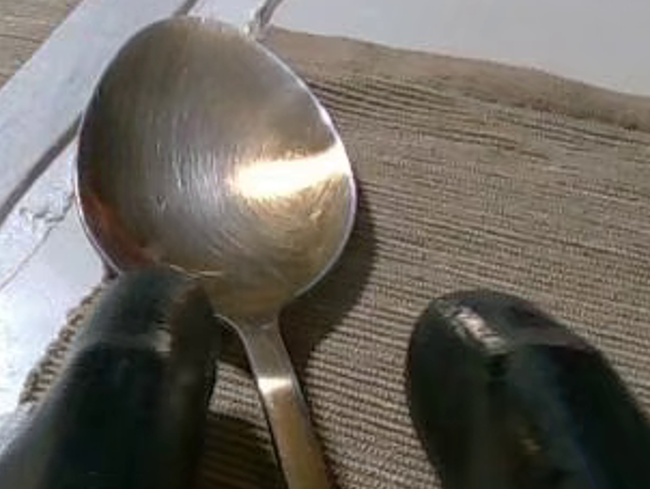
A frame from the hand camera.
farther from camera: the spot at pixel (231,296) or the spot at pixel (72,166)? Return JSON.
=> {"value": "spot at pixel (72,166)"}
Please compare the spoon at (250,229) and the spot at pixel (44,423) and say which is nearer to the camera. Return JSON.
=> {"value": "spot at pixel (44,423)"}
Is the spot at pixel (384,5) farther from the camera than the spot at pixel (205,205), or is it the other way around? Return JSON.
=> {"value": "spot at pixel (384,5)"}
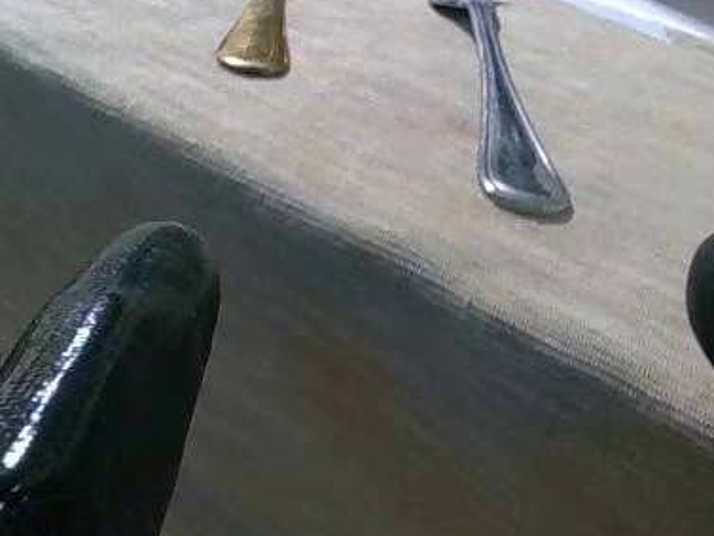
farther from camera: the fork at (487,88) or the spot at pixel (222,158)? Return JSON.
=> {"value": "fork at (487,88)"}
Please compare the spot at pixel (321,36) and the spot at pixel (468,525) and say which is nearer to the camera. Return JSON.
=> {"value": "spot at pixel (468,525)"}
Is the spot at pixel (131,52) farther from the camera than the spot at pixel (631,343), or is it the other way around? Return JSON.
=> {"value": "spot at pixel (131,52)"}
